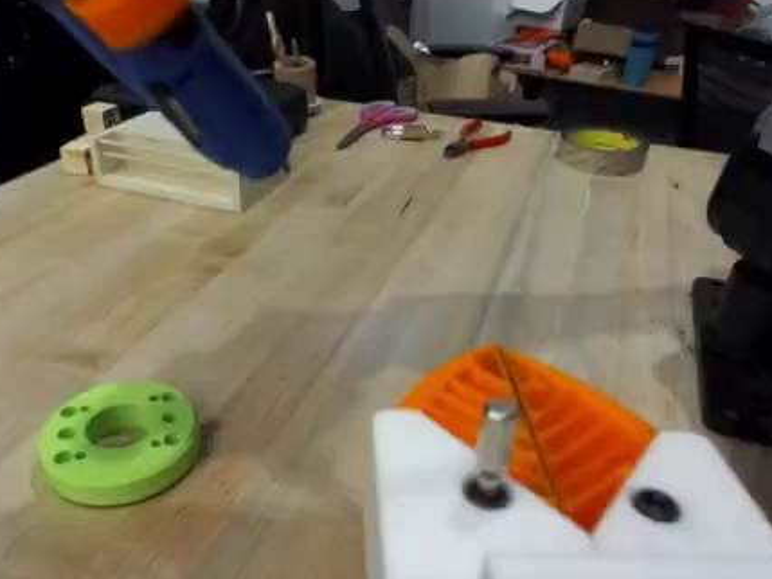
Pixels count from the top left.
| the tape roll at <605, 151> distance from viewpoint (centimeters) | 77 |
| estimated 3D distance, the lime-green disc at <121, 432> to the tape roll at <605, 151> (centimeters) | 64 |
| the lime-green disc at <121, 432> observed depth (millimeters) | 396 |
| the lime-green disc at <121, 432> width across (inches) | 3 |
